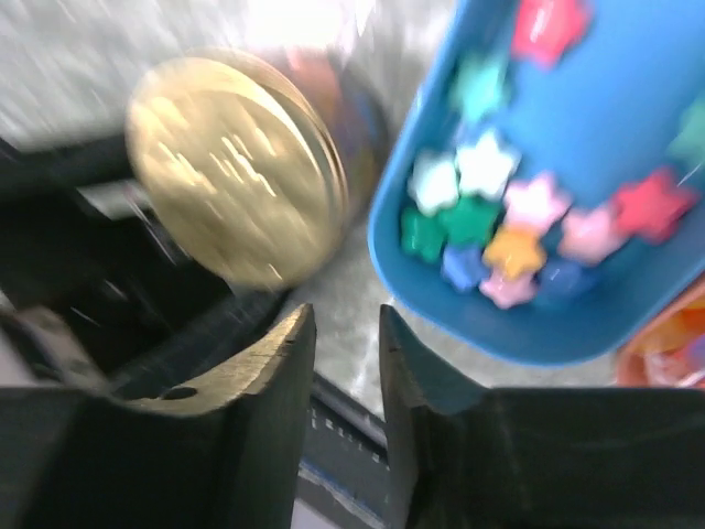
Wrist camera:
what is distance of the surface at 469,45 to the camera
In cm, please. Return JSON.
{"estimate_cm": 15.0}
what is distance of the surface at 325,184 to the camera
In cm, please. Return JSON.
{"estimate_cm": 14.0}
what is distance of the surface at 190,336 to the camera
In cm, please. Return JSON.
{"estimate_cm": 17.9}
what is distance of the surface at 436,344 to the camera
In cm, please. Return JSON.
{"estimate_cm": 24.0}
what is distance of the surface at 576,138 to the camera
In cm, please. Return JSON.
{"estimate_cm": 15.9}
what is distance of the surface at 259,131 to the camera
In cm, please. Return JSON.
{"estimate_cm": 13.8}
